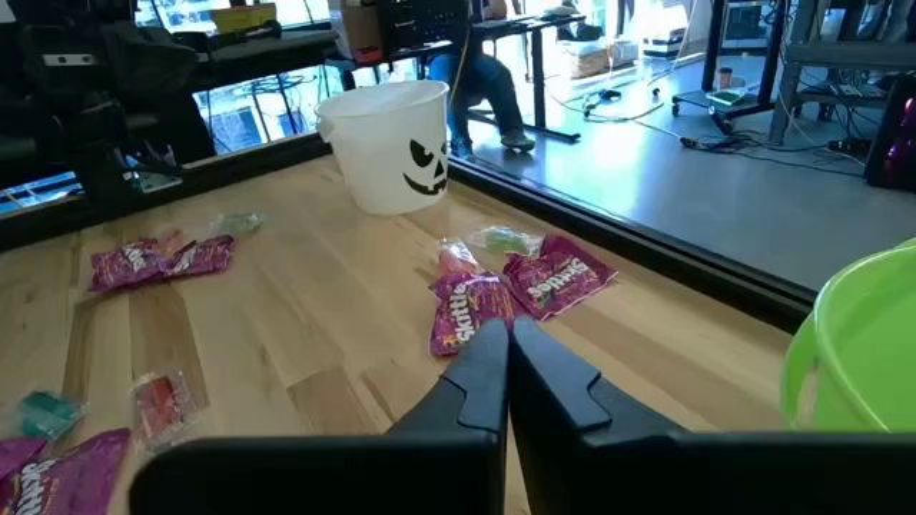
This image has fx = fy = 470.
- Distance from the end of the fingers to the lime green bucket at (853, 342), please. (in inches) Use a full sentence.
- The lime green bucket at (853, 342) lies roughly 5.6 inches from the fingertips.
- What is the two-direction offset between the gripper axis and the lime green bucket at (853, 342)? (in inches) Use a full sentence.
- To line the gripper up with the lime green bucket at (853, 342) in its own frame, it should move 5.1 inches right and 1.2 inches down.
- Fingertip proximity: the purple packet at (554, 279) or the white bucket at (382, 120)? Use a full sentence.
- Measured against the purple packet at (554, 279) and the white bucket at (382, 120), the gripper tips sit closer to the purple packet.
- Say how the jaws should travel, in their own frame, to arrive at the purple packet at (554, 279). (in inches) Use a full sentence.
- Measured from the fingertips in the gripper's own frame, the purple packet at (554, 279) lies 2.3 inches right, 3.4 inches down and 9.4 inches forward.
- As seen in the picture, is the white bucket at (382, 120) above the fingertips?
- Yes.
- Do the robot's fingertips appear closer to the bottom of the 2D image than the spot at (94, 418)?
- No.
